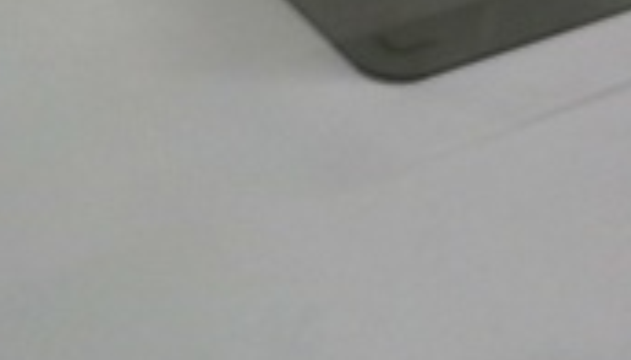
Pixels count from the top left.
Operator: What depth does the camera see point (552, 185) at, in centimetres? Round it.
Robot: That's 29 cm.
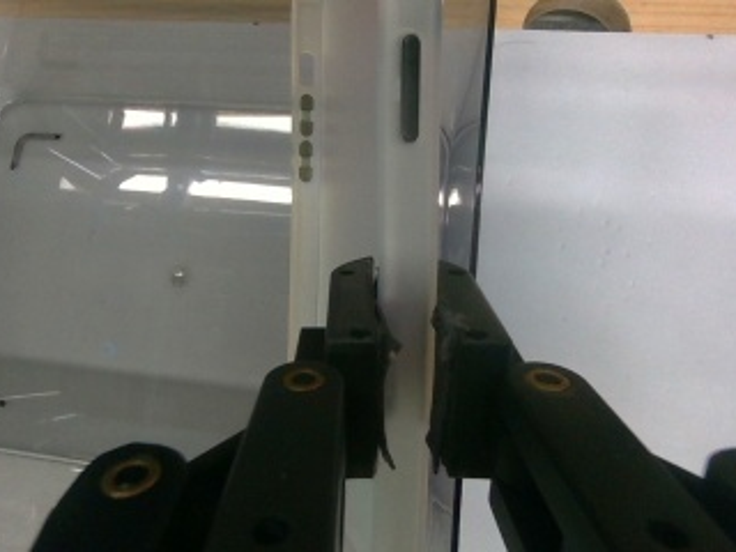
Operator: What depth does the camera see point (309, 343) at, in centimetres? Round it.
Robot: That's 9 cm.
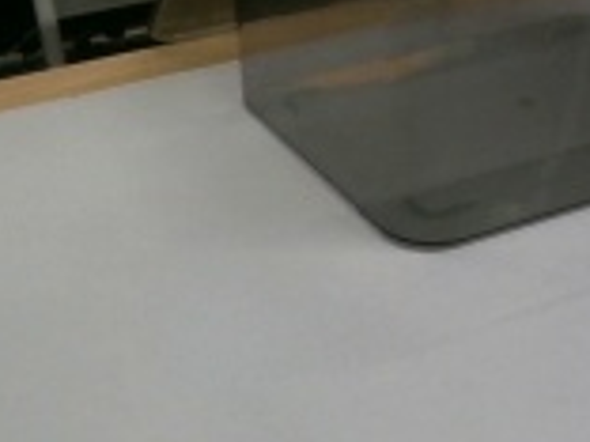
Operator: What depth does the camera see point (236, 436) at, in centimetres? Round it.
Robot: That's 23 cm.
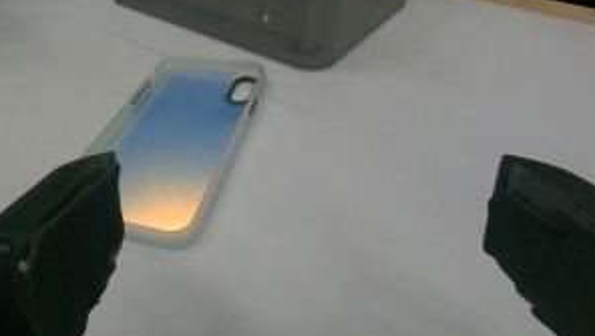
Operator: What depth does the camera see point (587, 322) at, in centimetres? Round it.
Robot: That's 7 cm.
